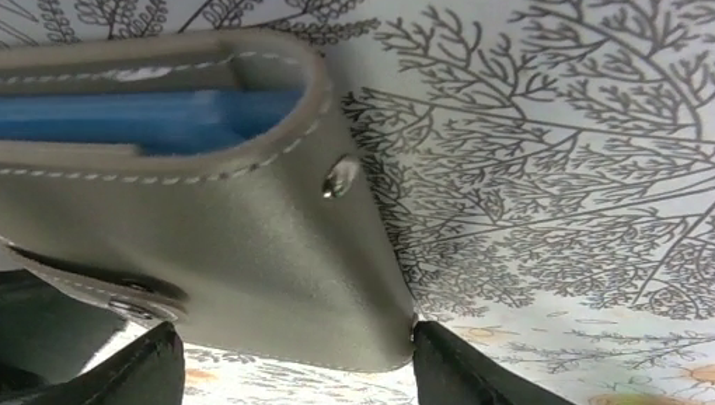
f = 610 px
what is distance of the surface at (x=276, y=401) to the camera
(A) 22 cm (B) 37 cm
B
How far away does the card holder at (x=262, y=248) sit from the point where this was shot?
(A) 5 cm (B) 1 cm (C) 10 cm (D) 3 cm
C
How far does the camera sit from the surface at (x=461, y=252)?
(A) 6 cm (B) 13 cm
B
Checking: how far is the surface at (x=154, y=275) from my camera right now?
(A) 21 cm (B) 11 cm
B
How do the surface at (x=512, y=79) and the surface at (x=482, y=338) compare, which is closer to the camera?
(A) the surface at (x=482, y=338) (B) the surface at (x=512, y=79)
B
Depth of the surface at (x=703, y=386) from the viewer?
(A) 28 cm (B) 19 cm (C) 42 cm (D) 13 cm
B
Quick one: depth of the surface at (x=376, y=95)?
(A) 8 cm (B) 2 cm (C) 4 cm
A
